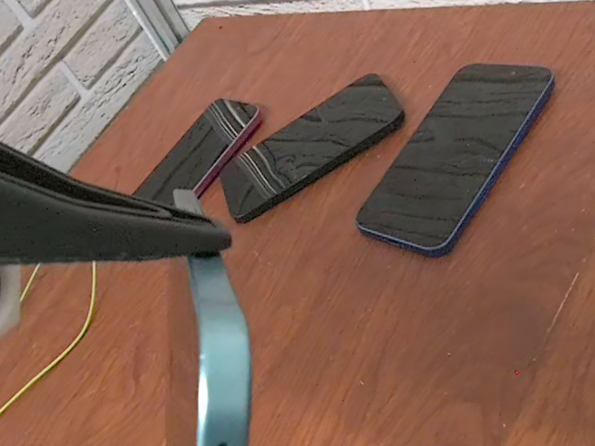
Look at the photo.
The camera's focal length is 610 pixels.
1. Determine the distance from the spot at column 491, row 236 to the spot at column 556, row 2. (Unit: inches) Digits only.
8.3
2. Determine the distance from the spot at column 295, row 25 to the spot at column 344, row 273. (Unit: inches) Digits only.
12.5
3. Determine the distance from the spot at column 363, row 303 to the spot at column 413, row 395. (Unit: inches) Digits only.
2.6
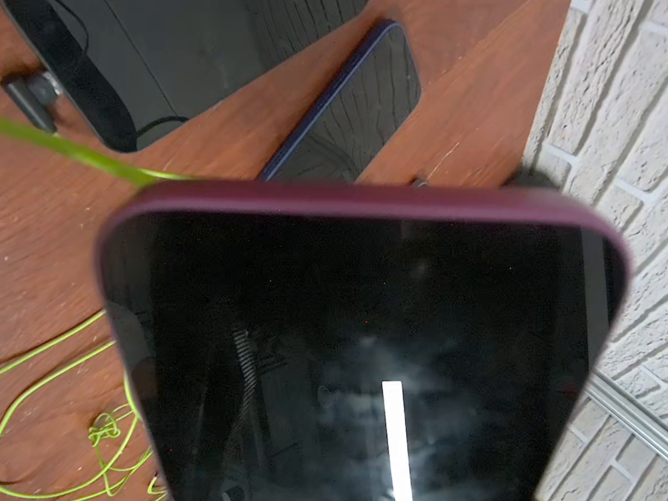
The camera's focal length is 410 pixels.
4. Determine the distance from the spot at column 348, row 68 to the spot at column 525, row 147. (Unit: inches) Digits only.
16.3
5. Determine the distance from the spot at column 392, row 63 to the spot at column 97, row 138. (Unit: inches) Digits only.
6.9
6. Determine the distance from the spot at column 580, row 40 to the spot at column 116, row 389. (Unit: inches) Digits only.
20.4
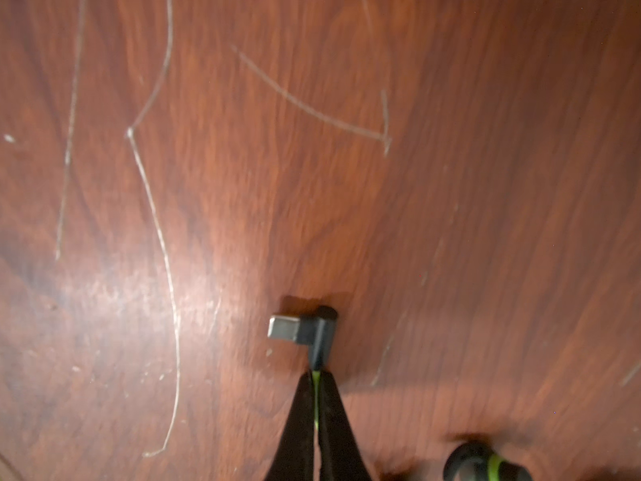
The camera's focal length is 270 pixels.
7. Determine the distance from the counter at column 487, row 208 to the plug at column 305, row 334. (Unit: inches) Digits only.
2.5
8. Determine the distance from the spot at column 545, row 284 to the spot at column 481, row 174. (Unit: inches) Digits only.
1.7
9. Determine the distance from the spot at column 438, row 125 to the spot at column 255, row 52. (Unit: inches) Digits only.
1.9
